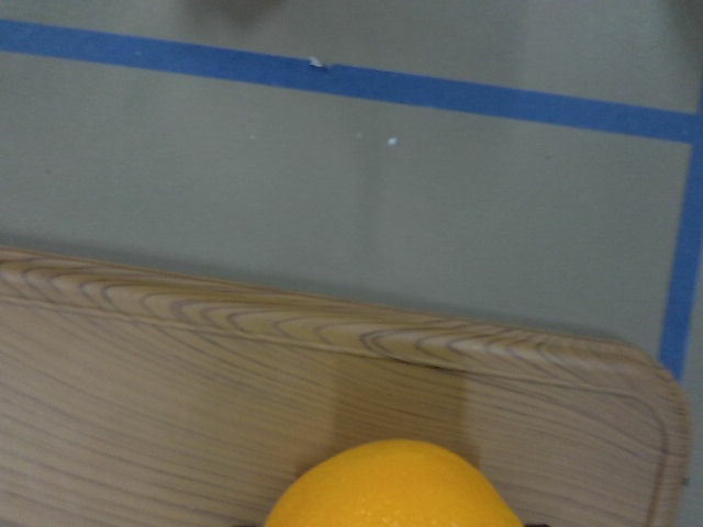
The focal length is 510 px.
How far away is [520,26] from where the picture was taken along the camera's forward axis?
17.0 cm

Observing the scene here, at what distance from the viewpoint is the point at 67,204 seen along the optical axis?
168mm

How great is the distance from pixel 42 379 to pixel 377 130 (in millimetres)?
132

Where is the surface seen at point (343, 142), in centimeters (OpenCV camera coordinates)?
(-0.3, -4.1, 17.0)

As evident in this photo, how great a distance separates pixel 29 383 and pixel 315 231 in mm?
101

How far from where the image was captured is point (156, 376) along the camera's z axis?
15.7cm

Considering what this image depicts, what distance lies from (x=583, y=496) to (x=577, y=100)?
13.1 centimetres

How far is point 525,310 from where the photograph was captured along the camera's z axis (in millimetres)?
176

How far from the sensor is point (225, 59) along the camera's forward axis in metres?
0.167

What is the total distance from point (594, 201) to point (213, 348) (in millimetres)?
136

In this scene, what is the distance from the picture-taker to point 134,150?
0.551ft

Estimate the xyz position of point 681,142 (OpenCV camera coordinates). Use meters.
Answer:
(0.113, -0.042, 0.174)

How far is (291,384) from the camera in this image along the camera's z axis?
0.159m

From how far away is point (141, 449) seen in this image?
0.158 m

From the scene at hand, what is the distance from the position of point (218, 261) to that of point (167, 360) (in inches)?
1.40

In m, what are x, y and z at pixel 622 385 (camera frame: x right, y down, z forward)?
(0.088, 0.039, 0.165)

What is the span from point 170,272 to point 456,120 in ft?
0.354

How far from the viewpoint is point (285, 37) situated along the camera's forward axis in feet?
0.550
